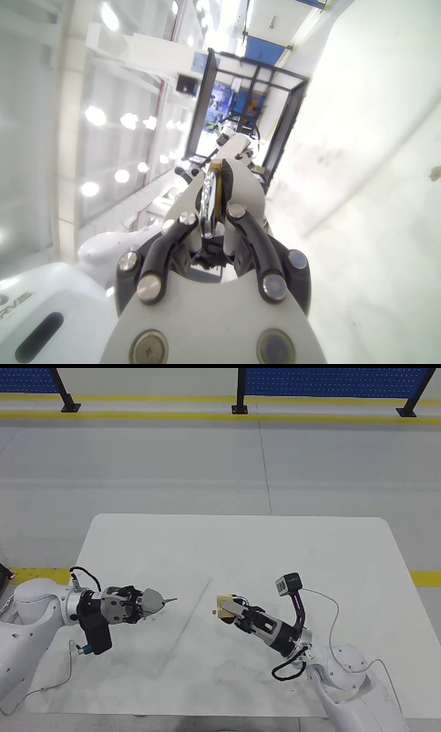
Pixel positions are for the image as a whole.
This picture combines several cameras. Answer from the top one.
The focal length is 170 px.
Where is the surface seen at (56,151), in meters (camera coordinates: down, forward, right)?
(-0.453, 3.071, -3.054)

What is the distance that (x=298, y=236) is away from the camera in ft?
1.05

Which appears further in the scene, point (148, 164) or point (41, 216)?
point (148, 164)

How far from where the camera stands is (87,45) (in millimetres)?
2759

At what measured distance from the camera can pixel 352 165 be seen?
0.770ft

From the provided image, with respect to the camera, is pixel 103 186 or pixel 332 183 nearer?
pixel 332 183

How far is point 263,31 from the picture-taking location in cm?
270.6

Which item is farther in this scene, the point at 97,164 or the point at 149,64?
the point at 97,164

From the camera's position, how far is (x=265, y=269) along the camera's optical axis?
6.3cm

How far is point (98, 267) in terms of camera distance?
0.36 metres

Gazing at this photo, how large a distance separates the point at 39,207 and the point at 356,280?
4.70 meters

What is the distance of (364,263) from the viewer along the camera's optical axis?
17.2 cm

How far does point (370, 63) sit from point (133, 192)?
612.7cm

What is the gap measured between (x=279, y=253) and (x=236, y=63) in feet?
4.69

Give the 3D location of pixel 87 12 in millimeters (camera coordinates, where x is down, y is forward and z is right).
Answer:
(-2794, 2563, -2201)

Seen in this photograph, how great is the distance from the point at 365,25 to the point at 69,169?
432.6cm

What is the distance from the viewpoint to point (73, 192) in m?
3.33

